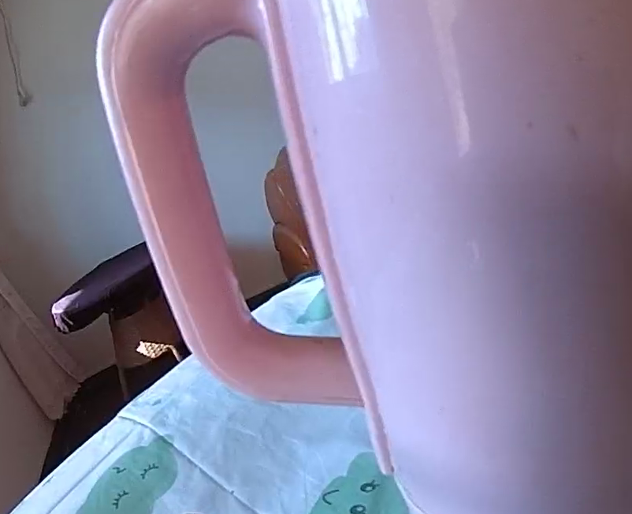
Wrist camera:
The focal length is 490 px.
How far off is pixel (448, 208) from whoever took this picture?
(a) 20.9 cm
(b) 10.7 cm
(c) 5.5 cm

(b) 10.7 cm

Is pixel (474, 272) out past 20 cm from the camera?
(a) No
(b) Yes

(a) No

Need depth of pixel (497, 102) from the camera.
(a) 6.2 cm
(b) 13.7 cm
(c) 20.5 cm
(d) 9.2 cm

(d) 9.2 cm

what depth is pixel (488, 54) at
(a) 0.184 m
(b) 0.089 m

(b) 0.089 m

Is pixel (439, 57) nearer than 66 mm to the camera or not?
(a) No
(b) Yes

(a) No

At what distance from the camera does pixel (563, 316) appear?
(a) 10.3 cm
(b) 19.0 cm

(a) 10.3 cm

